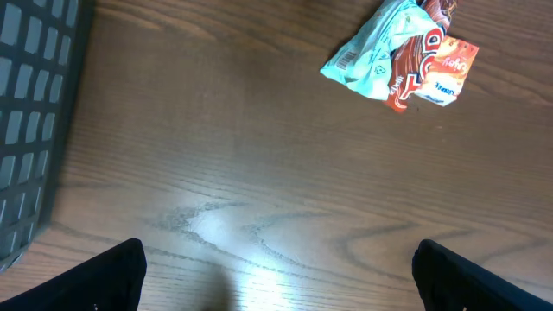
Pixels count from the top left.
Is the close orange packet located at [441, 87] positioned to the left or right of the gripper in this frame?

right

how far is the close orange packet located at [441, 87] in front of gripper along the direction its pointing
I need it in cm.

24.6

